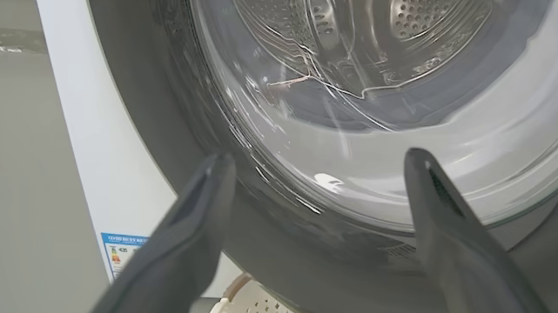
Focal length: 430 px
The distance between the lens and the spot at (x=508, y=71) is 15.4 inches.
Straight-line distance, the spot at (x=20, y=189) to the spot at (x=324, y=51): 24.4 inches.
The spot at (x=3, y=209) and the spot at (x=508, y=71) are 30.1 inches apart.
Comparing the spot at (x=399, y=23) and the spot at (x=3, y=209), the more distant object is the spot at (x=3, y=209).
